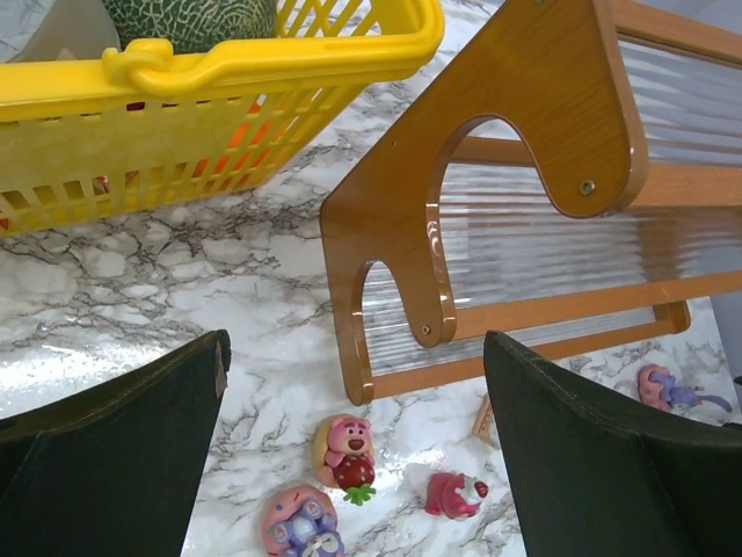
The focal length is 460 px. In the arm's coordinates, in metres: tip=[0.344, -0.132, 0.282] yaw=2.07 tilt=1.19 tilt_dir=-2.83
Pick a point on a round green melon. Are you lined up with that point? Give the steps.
Round green melon: pixel (194, 23)
Where the gripper would land if lowered vertically: (230, 384)
Error right in the picture ≈ -0.062 m
Error up in the picture ≈ 0.195 m
Picture right, in the arm's axes = (cos(yaw), sin(yaw)) = (cos(2.07), sin(2.07)) = (-0.479, 0.878)
Picture up, in the arm's axes = (-sin(yaw), cos(yaw)) = (-0.878, -0.479)
Move = error right × picture right + error up × picture up = -0.062 × (-0.479, 0.878) + 0.195 × (-0.878, -0.479) = (-0.142, -0.148) m
Target = tip + move = (0.344, -0.132) + (-0.142, -0.148) = (0.202, -0.280) m
Distance to move = √((-0.142)² + (-0.148)²) = 0.205 m
Lined up (within 0.02 m)? 0.205 ≥ 0.02, so no
